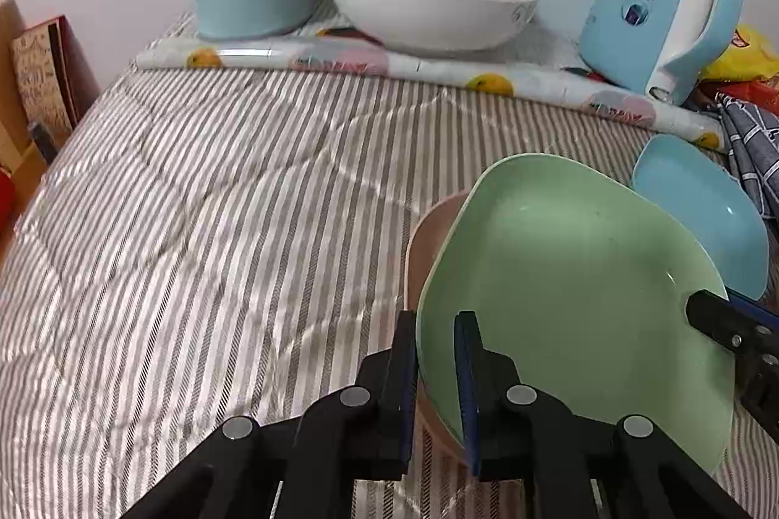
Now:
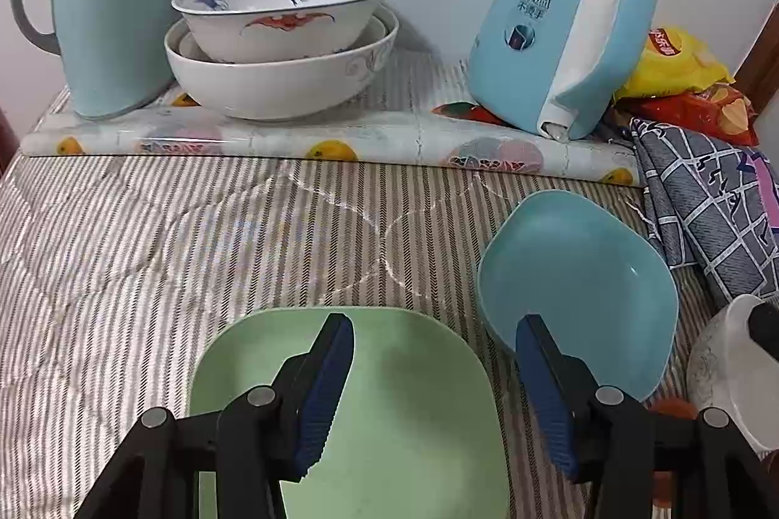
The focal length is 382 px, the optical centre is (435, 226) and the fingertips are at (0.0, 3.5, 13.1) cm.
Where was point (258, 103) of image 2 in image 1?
[432, 32]
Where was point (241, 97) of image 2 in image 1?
[419, 23]
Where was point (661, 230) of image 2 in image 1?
[745, 185]
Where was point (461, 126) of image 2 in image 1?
[588, 81]
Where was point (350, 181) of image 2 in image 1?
[507, 112]
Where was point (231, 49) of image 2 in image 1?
out of view
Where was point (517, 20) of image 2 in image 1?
[632, 0]
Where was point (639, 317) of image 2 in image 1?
[735, 248]
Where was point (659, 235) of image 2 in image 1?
[743, 188]
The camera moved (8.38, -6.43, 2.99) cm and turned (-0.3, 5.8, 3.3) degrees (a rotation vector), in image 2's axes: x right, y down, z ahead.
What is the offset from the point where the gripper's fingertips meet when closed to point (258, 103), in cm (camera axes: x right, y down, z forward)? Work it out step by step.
Match in image 1: (432, 32)
Lens distortion: too large to triangulate
Estimated depth ~ 22.8 cm
Right of the camera ~ -11.9 cm
Down from the camera ~ -8.3 cm
Offset = (right, down, depth) - fingertips = (-11.9, -8.3, 22.8) - (0.0, 3.5, 13.1) = (-11.9, -11.8, 9.7) cm
Between the fingers? no
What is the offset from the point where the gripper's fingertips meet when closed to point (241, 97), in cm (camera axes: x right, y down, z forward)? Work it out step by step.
Match in image 1: (419, 23)
Lens distortion: too large to triangulate
Estimated depth ~ 22.0 cm
Right of the camera ~ -12.9 cm
Down from the camera ~ -8.6 cm
Offset = (right, down, depth) - fingertips = (-12.9, -8.6, 22.0) - (0.0, 3.5, 13.1) = (-12.9, -12.1, 8.9) cm
Between the fingers? no
